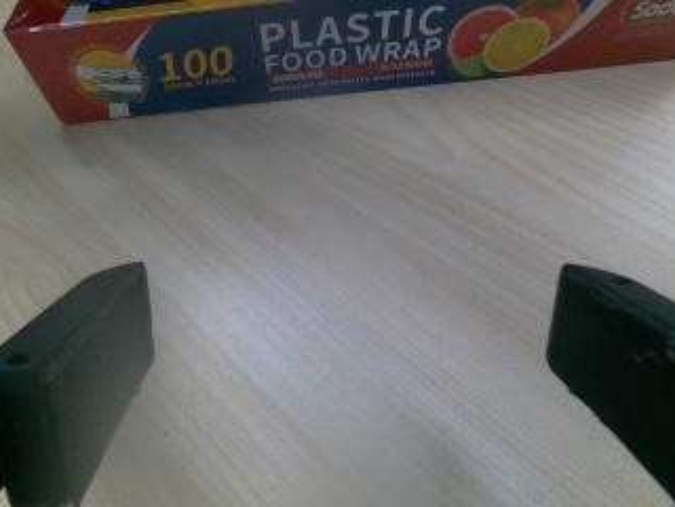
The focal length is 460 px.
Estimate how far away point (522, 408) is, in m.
0.147
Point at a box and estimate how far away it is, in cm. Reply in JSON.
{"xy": [123, 58], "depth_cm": 20.9}
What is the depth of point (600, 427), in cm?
14.2
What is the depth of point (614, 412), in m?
0.080
